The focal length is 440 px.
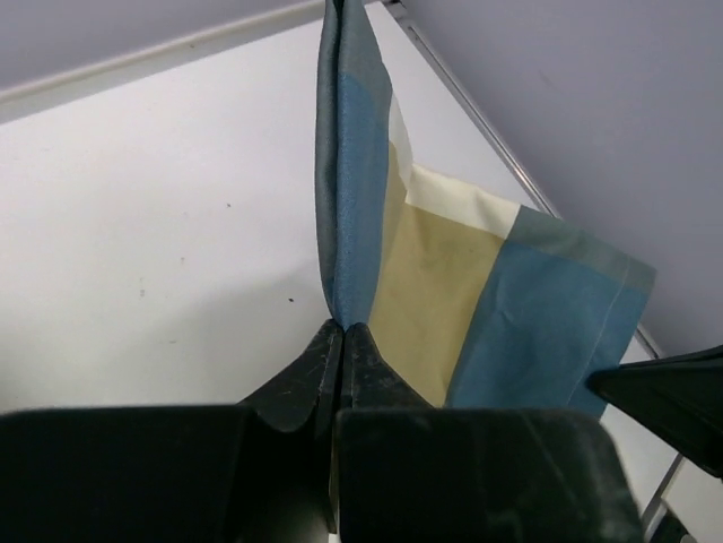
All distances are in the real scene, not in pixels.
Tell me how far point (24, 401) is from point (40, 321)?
0.063m

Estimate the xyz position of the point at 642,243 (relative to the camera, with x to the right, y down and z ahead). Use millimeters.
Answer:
(353, -43, 557)

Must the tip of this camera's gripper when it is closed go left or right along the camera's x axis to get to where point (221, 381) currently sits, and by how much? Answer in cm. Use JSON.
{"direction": "left", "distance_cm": 12.1}

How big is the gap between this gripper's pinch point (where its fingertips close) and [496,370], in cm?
21.5

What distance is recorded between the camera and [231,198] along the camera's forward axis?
0.451 meters

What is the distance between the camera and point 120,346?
374 mm

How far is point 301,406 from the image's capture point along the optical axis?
7.9cm

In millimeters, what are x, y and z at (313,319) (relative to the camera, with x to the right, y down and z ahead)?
(-51, 41, 441)

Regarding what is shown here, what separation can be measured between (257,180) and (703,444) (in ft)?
1.401

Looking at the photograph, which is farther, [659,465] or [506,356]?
[659,465]

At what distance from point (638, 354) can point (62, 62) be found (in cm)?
74.5

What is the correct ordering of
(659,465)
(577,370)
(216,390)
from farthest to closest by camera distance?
(659,465)
(216,390)
(577,370)

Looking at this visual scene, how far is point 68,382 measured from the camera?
0.353 meters

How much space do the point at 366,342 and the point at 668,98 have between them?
506 millimetres

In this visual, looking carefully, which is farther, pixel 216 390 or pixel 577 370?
pixel 216 390

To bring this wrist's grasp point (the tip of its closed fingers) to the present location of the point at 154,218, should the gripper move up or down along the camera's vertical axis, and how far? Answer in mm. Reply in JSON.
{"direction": "up", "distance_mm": 72}

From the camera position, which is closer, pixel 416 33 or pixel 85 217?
pixel 85 217

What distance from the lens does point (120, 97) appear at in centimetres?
44.3

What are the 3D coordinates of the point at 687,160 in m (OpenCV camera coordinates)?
(0.349, -0.127, 0.472)

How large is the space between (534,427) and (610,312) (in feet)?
1.016

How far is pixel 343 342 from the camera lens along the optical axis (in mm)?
122

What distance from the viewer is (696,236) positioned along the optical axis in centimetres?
50.4

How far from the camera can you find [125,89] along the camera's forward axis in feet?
1.471

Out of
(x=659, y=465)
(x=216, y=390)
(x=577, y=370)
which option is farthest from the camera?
(x=659, y=465)

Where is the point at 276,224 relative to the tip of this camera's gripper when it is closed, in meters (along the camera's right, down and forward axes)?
(-0.086, -0.072, 0.310)

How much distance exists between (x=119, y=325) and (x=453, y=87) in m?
0.522

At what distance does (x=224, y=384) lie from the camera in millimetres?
392
